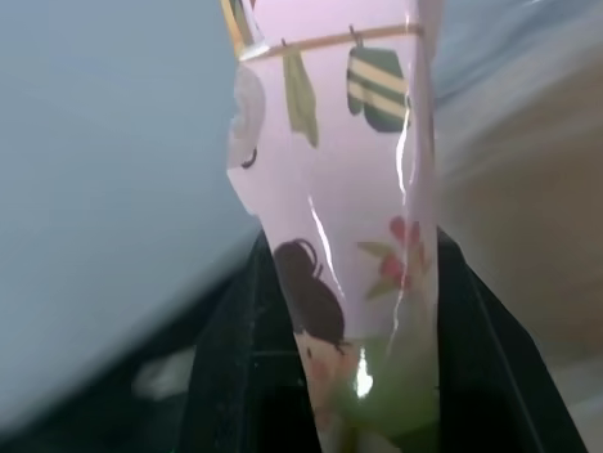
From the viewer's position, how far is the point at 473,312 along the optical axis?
0.07 meters

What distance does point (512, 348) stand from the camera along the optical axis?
65 millimetres

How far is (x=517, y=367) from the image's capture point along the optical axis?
0.207ft

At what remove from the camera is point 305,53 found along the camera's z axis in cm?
6.1

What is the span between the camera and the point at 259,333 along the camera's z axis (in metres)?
0.06

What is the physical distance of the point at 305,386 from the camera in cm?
6.2

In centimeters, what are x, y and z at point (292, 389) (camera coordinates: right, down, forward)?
(-0.1, 1.9, 6.1)

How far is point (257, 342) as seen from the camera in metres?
0.06

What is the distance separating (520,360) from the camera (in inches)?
2.51

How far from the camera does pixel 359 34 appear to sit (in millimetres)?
60
